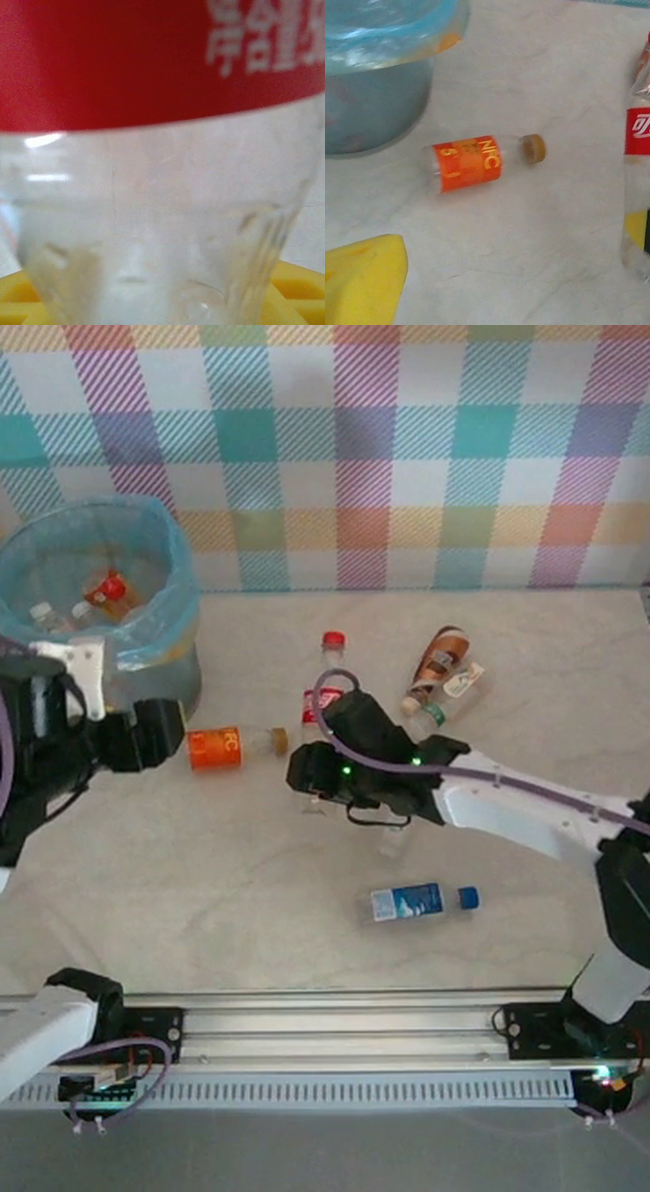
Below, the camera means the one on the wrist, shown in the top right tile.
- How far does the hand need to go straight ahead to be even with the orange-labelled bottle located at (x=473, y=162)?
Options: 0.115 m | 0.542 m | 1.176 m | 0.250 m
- 0.250 m
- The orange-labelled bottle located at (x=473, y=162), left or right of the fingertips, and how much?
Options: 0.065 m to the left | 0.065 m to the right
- 0.065 m to the left
